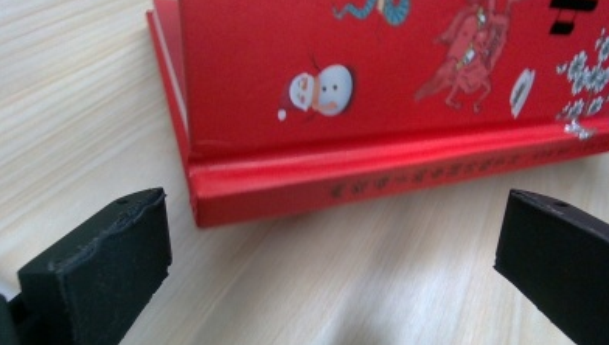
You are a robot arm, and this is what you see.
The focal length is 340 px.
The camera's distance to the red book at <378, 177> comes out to 92 mm.
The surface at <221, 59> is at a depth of 72 mm.
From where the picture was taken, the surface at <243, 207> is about 82 mm away.
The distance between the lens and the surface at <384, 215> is 158 mm.
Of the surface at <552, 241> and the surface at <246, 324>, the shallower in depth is the surface at <552, 241>.
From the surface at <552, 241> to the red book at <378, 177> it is 41 mm.
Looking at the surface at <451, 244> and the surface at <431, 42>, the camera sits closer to the surface at <431, 42>.
